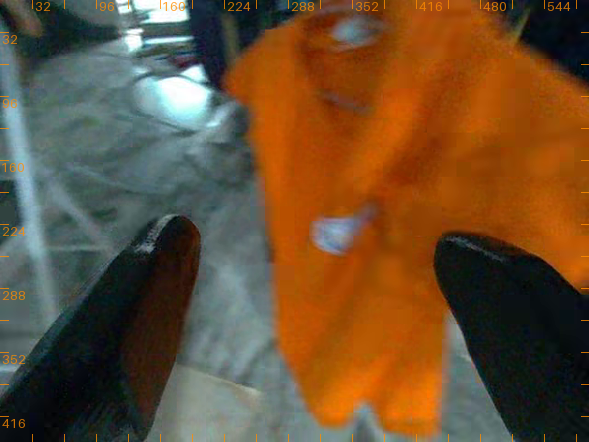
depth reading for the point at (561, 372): 6 cm
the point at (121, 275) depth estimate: 7 cm
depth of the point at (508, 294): 7 cm
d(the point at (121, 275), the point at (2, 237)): 64 cm
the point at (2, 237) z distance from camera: 56 cm
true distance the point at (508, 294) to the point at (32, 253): 68 cm
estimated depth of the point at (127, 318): 6 cm
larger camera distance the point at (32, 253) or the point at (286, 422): the point at (286, 422)
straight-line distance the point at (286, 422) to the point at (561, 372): 77 cm
